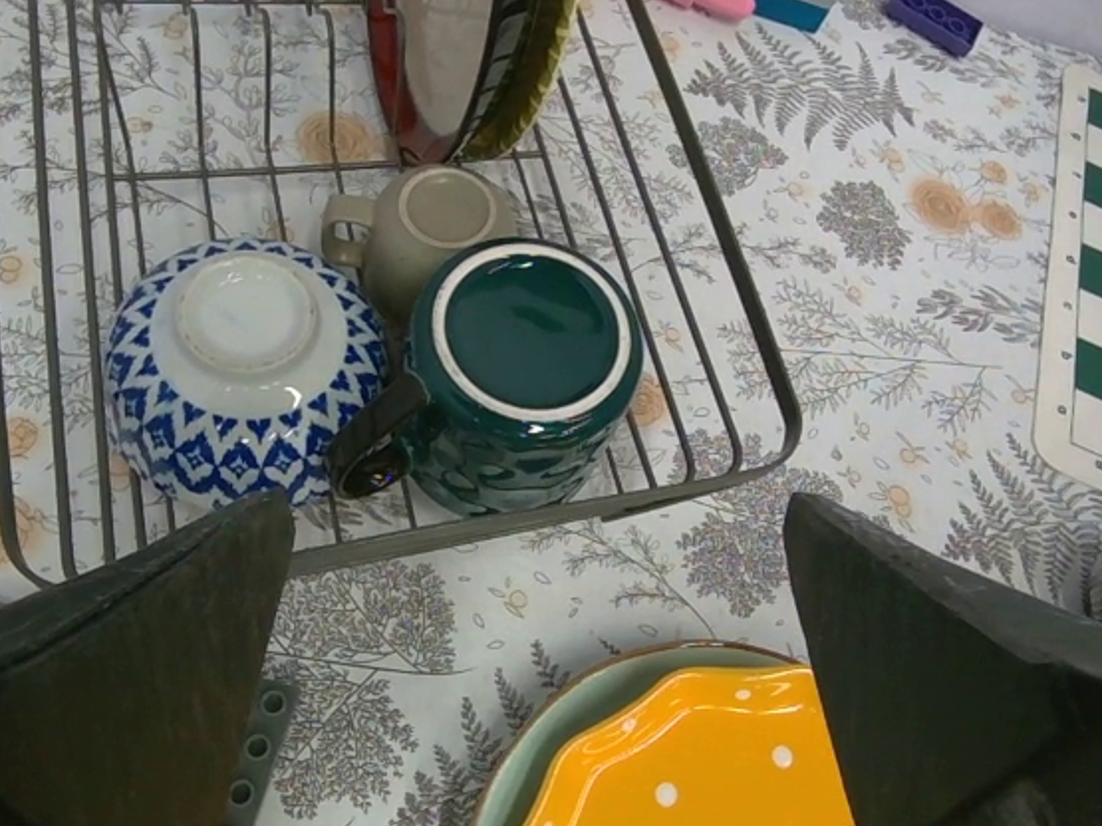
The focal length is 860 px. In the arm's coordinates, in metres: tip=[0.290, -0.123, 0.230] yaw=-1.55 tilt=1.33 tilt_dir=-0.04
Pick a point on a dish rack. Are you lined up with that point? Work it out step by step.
Dish rack: pixel (171, 82)
Where the gripper would land if lowered vertically: (410, 680)
Gap right in the picture ≈ -0.141 m
Gap up in the picture ≈ 0.287 m
Picture right, in the arm's axes = (cos(yaw), sin(yaw)) = (cos(-1.55), sin(-1.55)) = (0.021, -1.000)
Picture up, in the arm's axes = (-sin(yaw), cos(yaw)) = (1.000, 0.021)
Move = gap right × picture right + gap up × picture up = -0.141 × (0.021, -1.000) + 0.287 × (1.000, 0.021) = (0.284, 0.147) m
Goal = tip + move = (0.290, -0.123) + (0.284, 0.147) = (0.574, 0.024) m
Length of the move = √(0.284² + 0.147²) = 0.320 m
Lined up (within 0.02 m)? 0.320 ≥ 0.02, so no
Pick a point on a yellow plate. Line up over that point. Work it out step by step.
Yellow plate: pixel (697, 783)
Where the gripper would land if lowered vertically: (410, 680)
Gap right in the picture ≈ 0.106 m
Gap up in the picture ≈ -0.039 m
Picture right, in the arm's axes = (cos(yaw), sin(yaw)) = (cos(-1.55), sin(-1.55)) = (0.021, -1.000)
Picture up, in the arm's axes = (-sin(yaw), cos(yaw)) = (1.000, 0.021)
Move = gap right × picture right + gap up × picture up = 0.106 × (0.021, -1.000) + (-0.039) × (1.000, 0.021) = (-0.037, -0.107) m
Goal = tip + move = (0.290, -0.123) + (-0.037, -0.107) = (0.253, -0.230) m
Length of the move = √((-0.037)² + (-0.107)²) = 0.113 m
Lined up before moving (within 0.02 m)? 0.113 ≥ 0.02, so no
